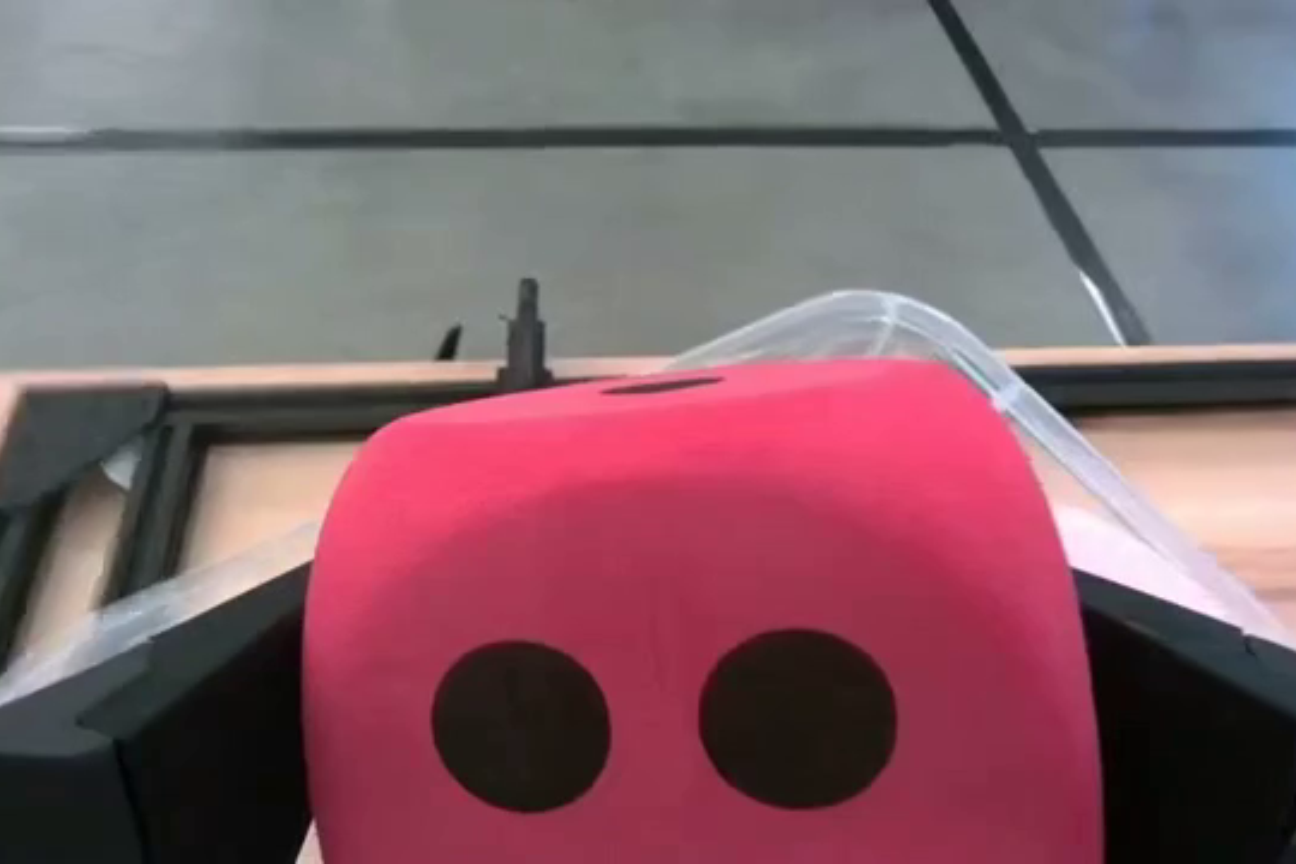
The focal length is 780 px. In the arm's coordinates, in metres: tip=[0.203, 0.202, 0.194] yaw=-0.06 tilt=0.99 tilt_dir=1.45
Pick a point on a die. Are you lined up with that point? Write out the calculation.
Die: at (697, 627)
Where the gripper would land if lowered vertically: (678, 575)
Gap right in the picture ~ -0.006 m, after correcting for the viewing angle (in raw pixels, the point is right of the landing spot)
Gap up in the picture ~ -0.022 m
Picture right, in the arm's axes = (cos(yaw), sin(yaw)) = (cos(-0.06), sin(-0.06)) = (0.998, -0.060)
Picture up, in the arm's axes = (-sin(yaw), cos(yaw)) = (0.060, 0.998)
Move = gap right * picture right + gap up * picture up = -0.006 * (0.998, -0.060) + (-0.022) * (0.060, 0.998) = (-0.007, -0.022) m
Target = tip + move = (0.203, 0.202) + (-0.007, -0.022) = (0.196, 0.180) m
Length of the move = sqrt((-0.007)**2 + (-0.022)**2) = 0.023 m
Lined up (within 0.02 m)? 0.023 >= 0.02, so no
